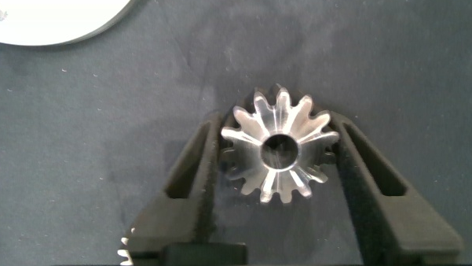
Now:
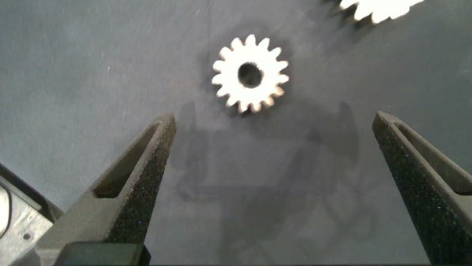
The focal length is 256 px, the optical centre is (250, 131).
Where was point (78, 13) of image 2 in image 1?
out of view
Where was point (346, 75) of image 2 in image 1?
[275, 216]
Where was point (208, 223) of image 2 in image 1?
out of view
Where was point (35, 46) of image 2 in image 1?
out of view
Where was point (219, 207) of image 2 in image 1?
out of view
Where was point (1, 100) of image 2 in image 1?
out of view
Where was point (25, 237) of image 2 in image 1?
out of view
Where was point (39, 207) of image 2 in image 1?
out of view
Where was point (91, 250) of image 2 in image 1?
on the gripper
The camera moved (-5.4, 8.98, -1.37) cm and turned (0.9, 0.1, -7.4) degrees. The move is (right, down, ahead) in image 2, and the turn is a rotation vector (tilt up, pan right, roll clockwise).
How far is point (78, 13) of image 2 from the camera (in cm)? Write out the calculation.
Match in image 1: out of view, so can't triangulate
Estimated depth ≈ 15.9 cm
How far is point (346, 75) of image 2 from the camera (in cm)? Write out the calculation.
Match in image 1: (275, 216)
Lens distortion: small
Corrected for the turn = (275, 216) rotated by (-0.9, -0.1, 7.4) degrees = (263, 223)
Shift in y = 223 − 75 = 148 px
Pixels from centre = 223 − 131 = 92 px
Depth = (focal length × move down − pixels from centre × move ahead) ÷ shift = (256 × 8.98 − 92 × (-1.37)) ÷ 148 = (2298.88 − (-126.04)) ÷ 148 = 2424.92 ÷ 148 = 16.4 cm
